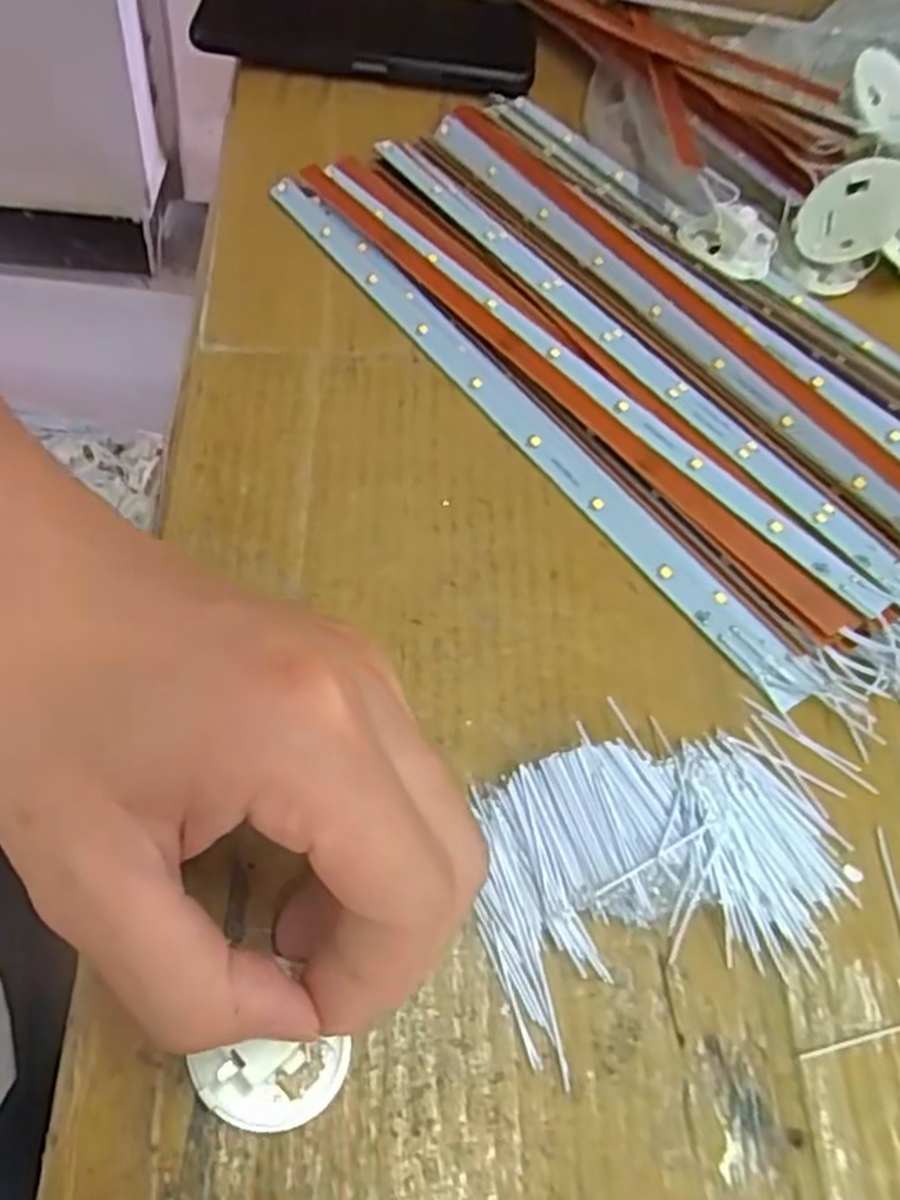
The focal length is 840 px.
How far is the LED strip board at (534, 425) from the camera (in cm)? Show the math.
Opposite edges: (282, 179), (800, 697)
Real span ≈ 26.8 cm
Apparent span = √((800 - 282)² + (697 - 179)²) = 733 px
Distance from the camera = focal length × real span / apparent span = 840 × 26.8 / 733 = 30.7 cm
